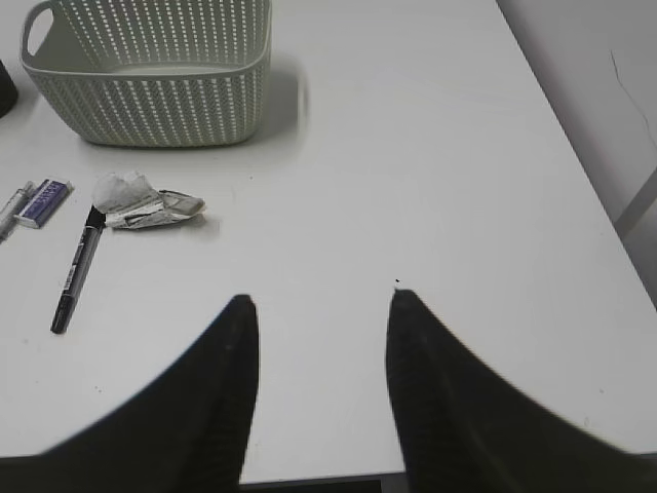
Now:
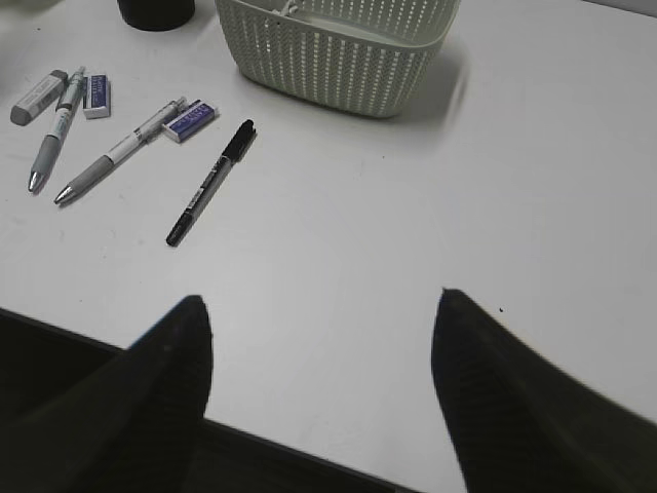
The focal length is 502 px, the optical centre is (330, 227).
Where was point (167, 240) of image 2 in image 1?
[53, 329]
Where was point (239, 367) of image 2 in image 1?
hidden
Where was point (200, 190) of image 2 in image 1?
[73, 267]
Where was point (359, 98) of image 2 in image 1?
[209, 130]
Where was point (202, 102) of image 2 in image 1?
[51, 180]
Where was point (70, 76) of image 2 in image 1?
out of view
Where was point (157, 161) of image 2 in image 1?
[19, 254]
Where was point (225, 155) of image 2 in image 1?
[89, 225]
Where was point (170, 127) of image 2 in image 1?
[24, 216]
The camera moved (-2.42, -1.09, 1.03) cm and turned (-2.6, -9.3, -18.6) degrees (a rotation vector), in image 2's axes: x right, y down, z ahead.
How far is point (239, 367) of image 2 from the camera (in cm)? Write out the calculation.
Match in image 1: hidden, so can't triangulate
Depth: about 32.7 cm
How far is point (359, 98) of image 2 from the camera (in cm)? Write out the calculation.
Match in image 1: (209, 130)
Lens distortion: small
Without the rotation = (209, 130) rotated by (2.6, 9.3, 18.6) degrees = (331, 88)
Parallax in x = 331 - 359 = -28 px
Pixels from centre = 331 - 330 = 1 px
Depth = (focal length * move right - pixels from centre * move ahead) / parallax = (502 * (-2.42) - 1 * 1.03) / (-28) = (-1214.84 - 1.03) / (-28) = -1215.87 / (-28) = 43.4 cm
